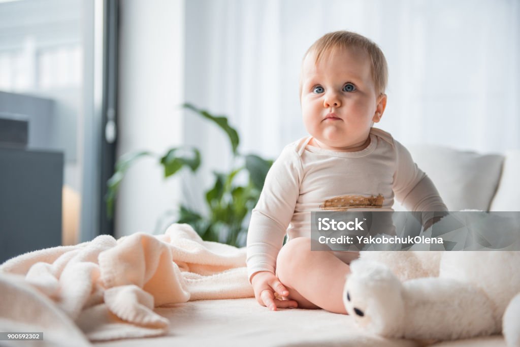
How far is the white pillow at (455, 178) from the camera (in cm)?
133.9
